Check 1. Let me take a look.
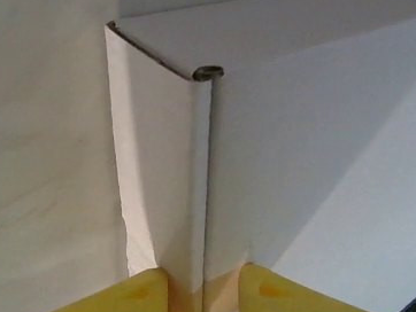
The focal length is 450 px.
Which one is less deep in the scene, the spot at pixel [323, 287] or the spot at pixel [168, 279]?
the spot at pixel [168, 279]
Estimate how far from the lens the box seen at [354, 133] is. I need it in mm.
around 96 millimeters
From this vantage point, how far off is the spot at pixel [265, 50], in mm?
around 72 millimeters
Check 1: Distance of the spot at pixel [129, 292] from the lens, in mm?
around 80 millimeters
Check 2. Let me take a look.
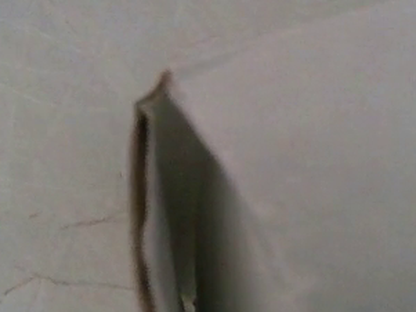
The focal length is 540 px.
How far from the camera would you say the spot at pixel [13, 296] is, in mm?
around 155 millimeters
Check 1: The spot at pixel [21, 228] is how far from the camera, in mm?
around 88 millimeters
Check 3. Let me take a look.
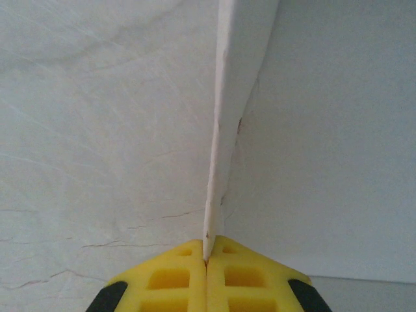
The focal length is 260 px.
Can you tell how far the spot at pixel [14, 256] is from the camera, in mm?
around 141 millimeters
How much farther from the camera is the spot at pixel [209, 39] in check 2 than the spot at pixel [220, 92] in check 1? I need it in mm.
99 millimeters
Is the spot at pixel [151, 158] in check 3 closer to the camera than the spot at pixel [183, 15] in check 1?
no
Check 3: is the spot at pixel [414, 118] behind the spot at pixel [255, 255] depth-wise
yes
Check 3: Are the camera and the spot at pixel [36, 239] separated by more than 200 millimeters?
no
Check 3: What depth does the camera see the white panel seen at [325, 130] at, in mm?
around 139 millimeters
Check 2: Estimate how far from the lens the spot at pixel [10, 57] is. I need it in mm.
around 155 millimeters
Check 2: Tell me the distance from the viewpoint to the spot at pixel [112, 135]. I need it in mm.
around 160 millimeters
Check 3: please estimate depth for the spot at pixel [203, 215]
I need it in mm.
around 139 millimeters
